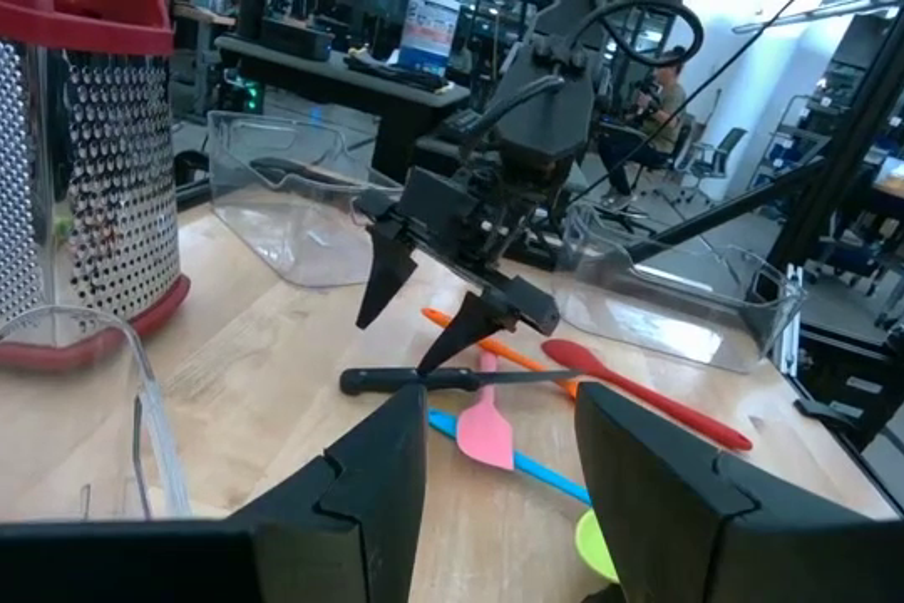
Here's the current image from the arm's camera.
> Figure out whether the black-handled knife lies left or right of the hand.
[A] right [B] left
[B] left
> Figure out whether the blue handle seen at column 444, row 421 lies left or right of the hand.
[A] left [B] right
[A] left
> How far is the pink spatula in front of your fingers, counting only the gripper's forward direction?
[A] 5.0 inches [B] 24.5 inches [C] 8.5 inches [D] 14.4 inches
[C] 8.5 inches
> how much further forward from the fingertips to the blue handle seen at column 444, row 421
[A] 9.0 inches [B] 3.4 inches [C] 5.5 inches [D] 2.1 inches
[A] 9.0 inches
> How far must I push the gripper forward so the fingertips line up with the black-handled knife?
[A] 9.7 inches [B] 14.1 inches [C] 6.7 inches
[A] 9.7 inches
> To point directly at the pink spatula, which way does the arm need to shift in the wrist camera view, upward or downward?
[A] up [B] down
[B] down
